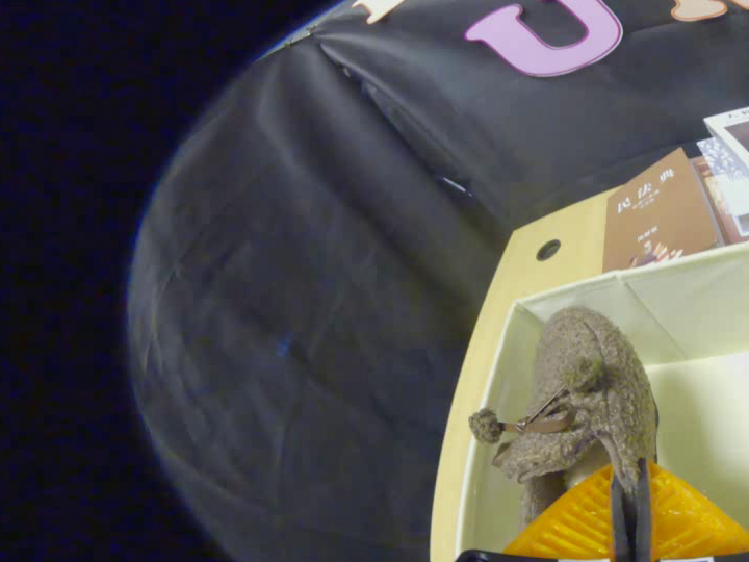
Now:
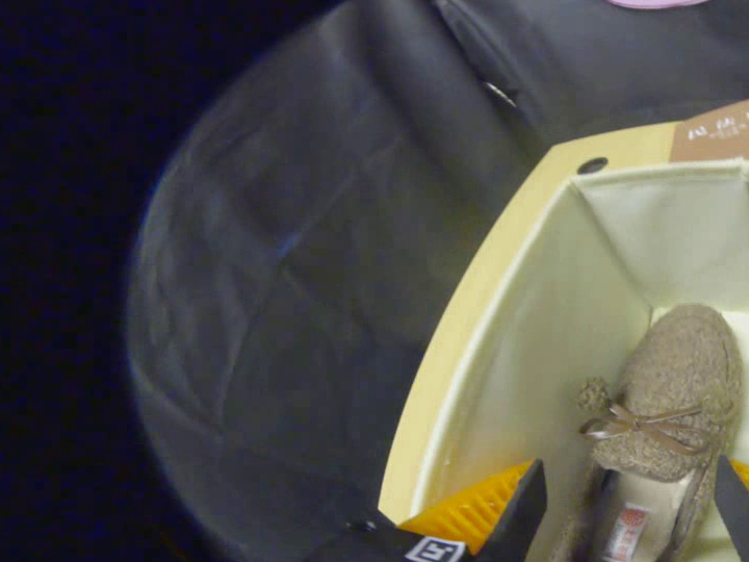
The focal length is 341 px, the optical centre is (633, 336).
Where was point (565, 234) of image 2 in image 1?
[521, 339]
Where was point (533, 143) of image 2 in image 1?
[496, 229]
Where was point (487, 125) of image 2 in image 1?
[450, 221]
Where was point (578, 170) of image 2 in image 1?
[536, 257]
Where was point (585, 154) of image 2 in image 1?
[541, 238]
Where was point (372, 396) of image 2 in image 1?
[406, 474]
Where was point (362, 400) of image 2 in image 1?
[397, 479]
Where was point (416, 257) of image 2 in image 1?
[418, 350]
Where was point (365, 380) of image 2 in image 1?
[397, 462]
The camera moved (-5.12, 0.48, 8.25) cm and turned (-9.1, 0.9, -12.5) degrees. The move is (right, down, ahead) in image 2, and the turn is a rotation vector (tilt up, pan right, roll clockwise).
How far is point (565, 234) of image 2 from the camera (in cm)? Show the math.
In image 1: (521, 339)
Lens distortion: too large to triangulate
Estimated depth ≈ 17.4 cm
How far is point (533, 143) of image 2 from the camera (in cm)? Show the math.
In image 1: (496, 229)
Lens distortion: too large to triangulate
Estimated depth ≈ 68.9 cm
